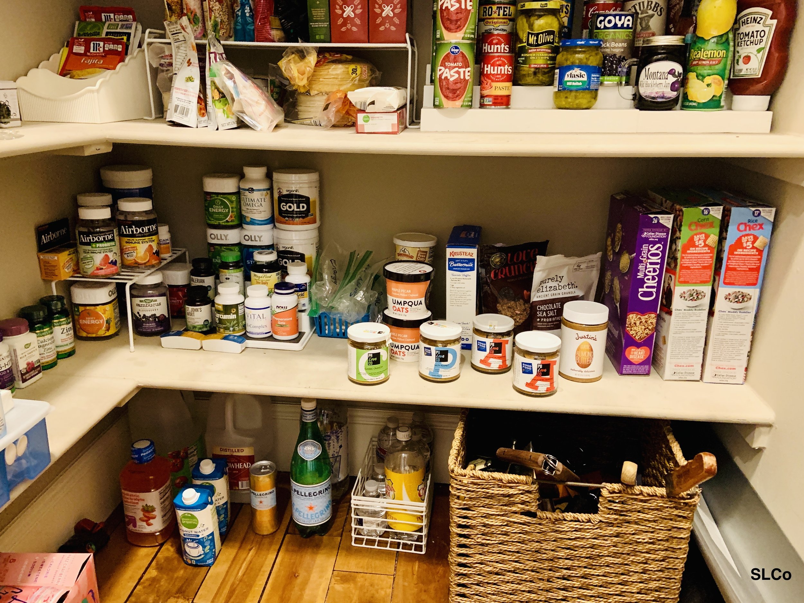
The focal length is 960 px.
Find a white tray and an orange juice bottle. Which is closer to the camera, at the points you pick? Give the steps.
White tray: at (86, 93), depth ≈ 167.3 cm
Orange juice bottle: at (147, 496), depth ≈ 194.0 cm
Compare the depths: 167.3 < 194.0
Closer to the camera: white tray
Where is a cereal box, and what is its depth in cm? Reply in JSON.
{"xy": [735, 285], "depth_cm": 165.3}
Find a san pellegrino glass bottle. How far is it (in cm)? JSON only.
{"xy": [311, 475], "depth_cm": 194.6}
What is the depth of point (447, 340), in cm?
168.4
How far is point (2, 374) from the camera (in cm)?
160.5
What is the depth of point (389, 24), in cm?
167.1
